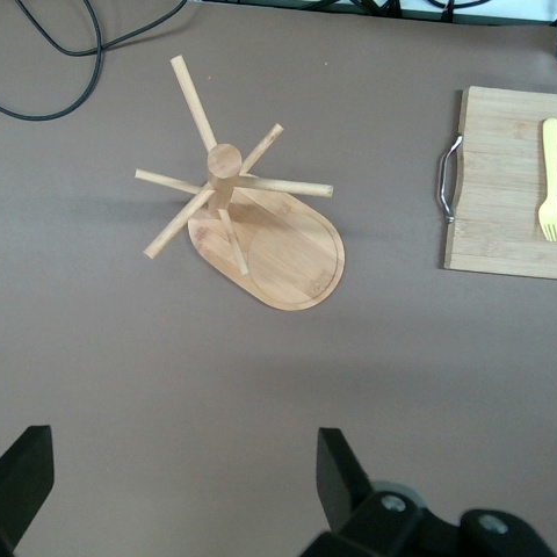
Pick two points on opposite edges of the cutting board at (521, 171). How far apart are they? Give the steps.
Real size ~ 23.8 cm
Opposite edges: (511, 274), (529, 93)
Size in pixels = sqrt((529 - 511)**2 + (274 - 93)**2) = 182 px
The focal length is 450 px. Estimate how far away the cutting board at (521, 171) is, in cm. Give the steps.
Depth = focal length * real size / size in pixels = 450 * 23.8 / 182 = 58.8 cm
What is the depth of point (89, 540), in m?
0.61
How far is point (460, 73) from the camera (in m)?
0.60
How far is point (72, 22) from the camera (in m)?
0.59
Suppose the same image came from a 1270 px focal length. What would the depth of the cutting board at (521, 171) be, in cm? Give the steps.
Depth = focal length * real size / size in pixels = 1270 * 23.8 / 182 = 166.1 cm
